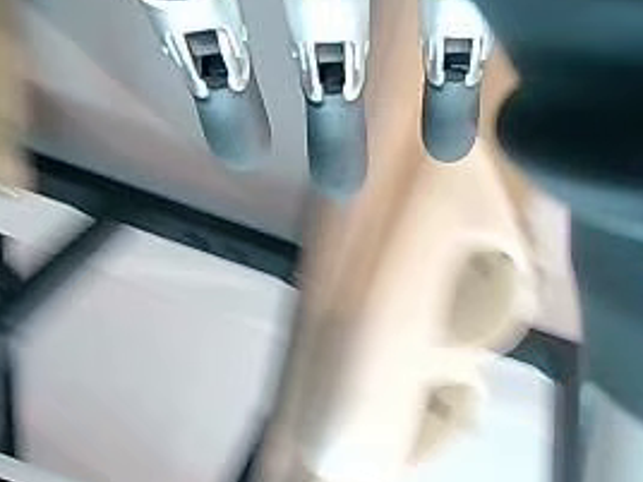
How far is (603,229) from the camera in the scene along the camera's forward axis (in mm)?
60

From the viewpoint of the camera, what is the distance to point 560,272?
48.8 cm

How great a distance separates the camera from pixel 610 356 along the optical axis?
0.225 ft

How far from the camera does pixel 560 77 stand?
0.054 m

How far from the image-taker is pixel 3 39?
1.538 ft

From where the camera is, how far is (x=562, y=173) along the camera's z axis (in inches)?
2.17
